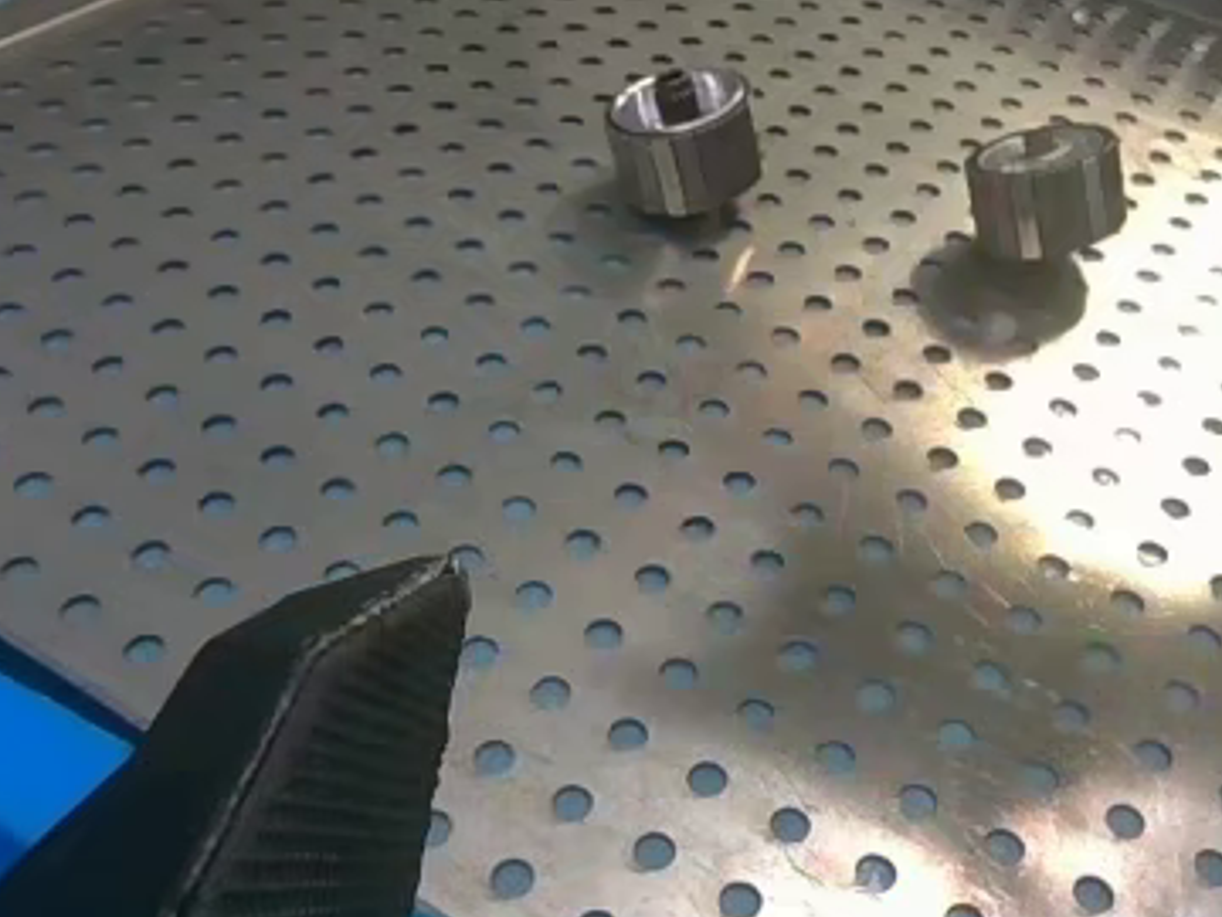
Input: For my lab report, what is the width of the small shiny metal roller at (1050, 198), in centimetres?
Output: 3.6 centimetres
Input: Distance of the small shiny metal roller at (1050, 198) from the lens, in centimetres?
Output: 31.0 centimetres
